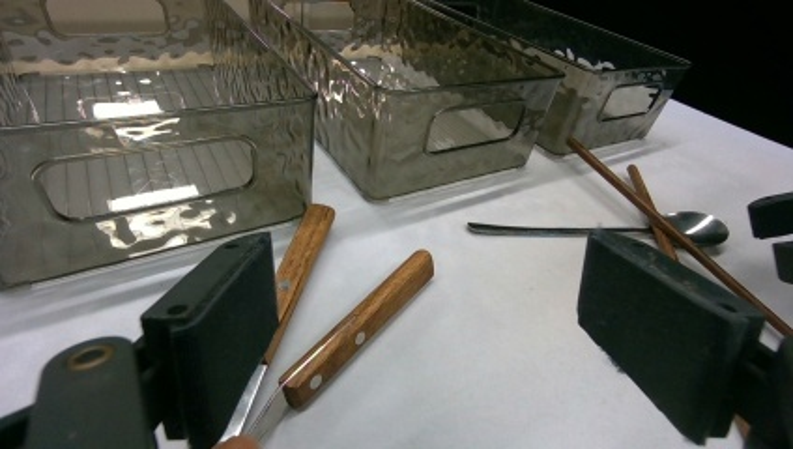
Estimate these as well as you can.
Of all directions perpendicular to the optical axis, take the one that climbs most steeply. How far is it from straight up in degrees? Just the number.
39

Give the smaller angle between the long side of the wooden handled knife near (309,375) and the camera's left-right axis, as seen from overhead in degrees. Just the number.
54

